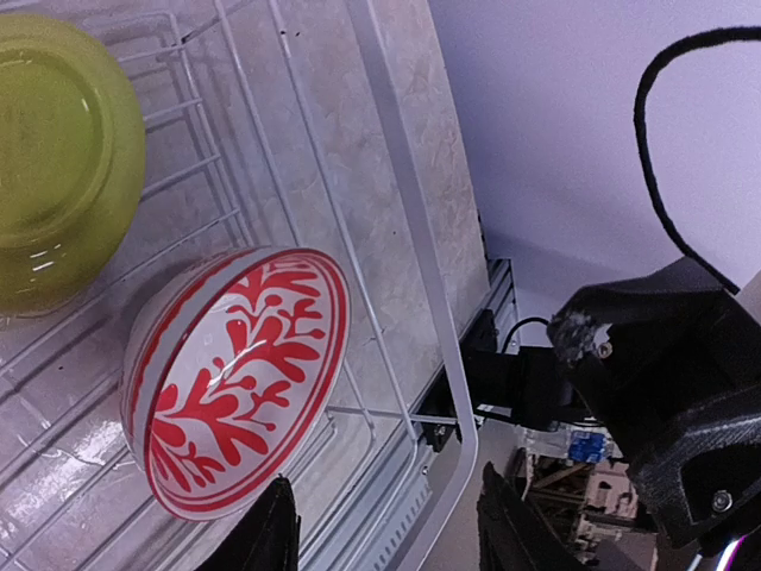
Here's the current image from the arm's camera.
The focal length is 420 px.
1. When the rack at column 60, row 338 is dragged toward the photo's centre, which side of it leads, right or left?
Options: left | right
right
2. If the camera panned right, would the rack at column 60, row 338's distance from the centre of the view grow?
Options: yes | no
yes
